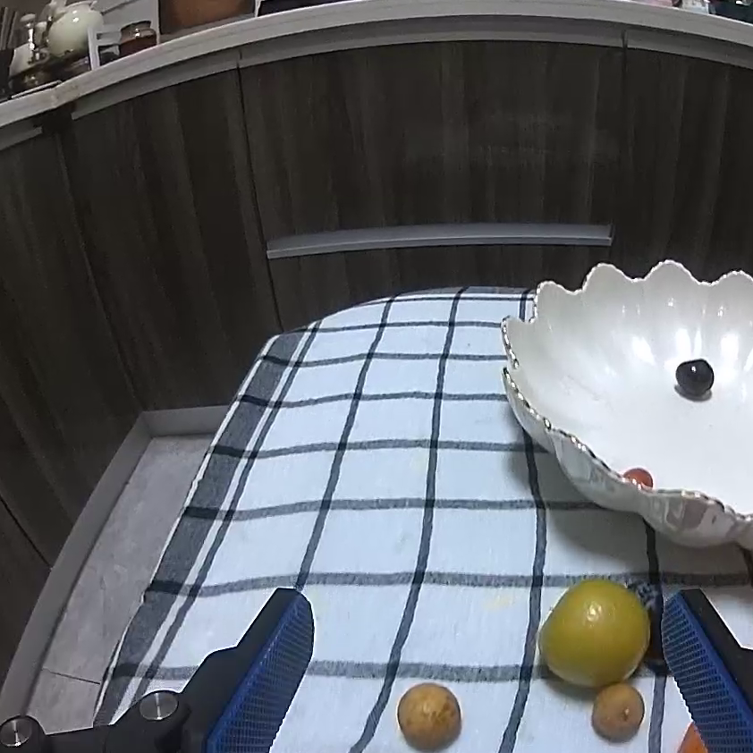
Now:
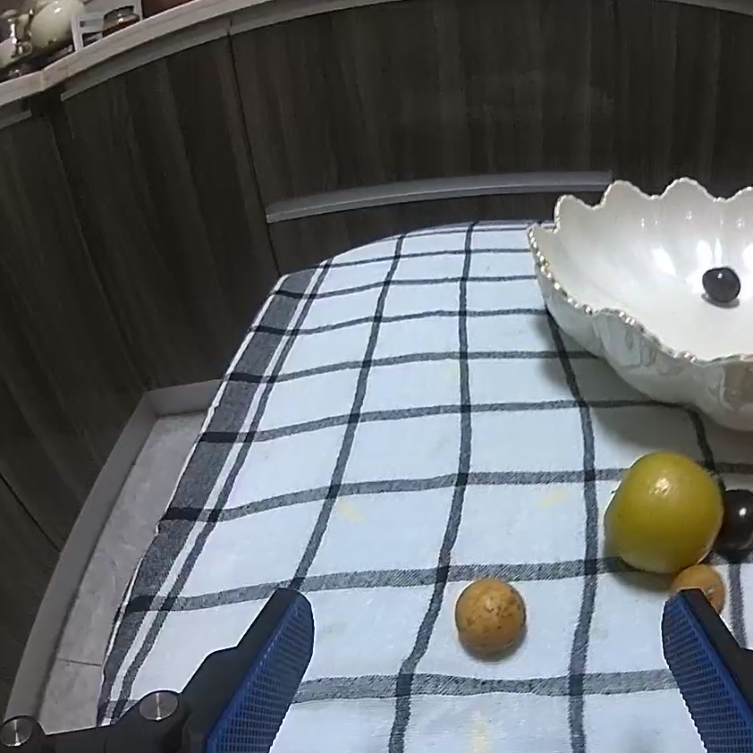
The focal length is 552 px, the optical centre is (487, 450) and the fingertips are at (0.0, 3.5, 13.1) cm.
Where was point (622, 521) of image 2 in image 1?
[553, 642]
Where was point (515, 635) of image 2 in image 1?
[448, 735]
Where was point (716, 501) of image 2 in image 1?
[643, 629]
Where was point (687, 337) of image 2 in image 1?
[656, 431]
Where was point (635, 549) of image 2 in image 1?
[564, 666]
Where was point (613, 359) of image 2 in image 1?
[567, 471]
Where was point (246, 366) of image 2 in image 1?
[230, 438]
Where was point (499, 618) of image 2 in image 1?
[434, 722]
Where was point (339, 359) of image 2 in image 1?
[317, 438]
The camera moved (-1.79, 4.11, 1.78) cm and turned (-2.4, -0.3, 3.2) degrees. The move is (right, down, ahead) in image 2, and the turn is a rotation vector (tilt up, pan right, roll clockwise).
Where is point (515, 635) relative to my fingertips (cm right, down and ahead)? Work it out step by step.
In image 1: (448, 735)
Lens distortion: too large to triangulate
Depth ≈ 18.5 cm
Right of the camera ≈ 1.0 cm
Down from the camera ≈ 6.4 cm
Offset = (right, down, depth) - fingertips = (1.0, 6.4, 18.5) - (0.0, 3.5, 13.1) = (1.0, 2.9, 5.4) cm
Between the fingers? no
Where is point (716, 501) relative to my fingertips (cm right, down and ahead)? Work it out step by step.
In image 1: (643, 629)
Lens distortion: too large to triangulate
Depth ≈ 19.3 cm
Right of the camera ≈ 8.6 cm
Down from the camera ≈ 1.9 cm
Offset = (right, down, depth) - fingertips = (8.6, 1.9, 19.3) - (0.0, 3.5, 13.1) = (8.6, -1.6, 6.2) cm
Between the fingers? no
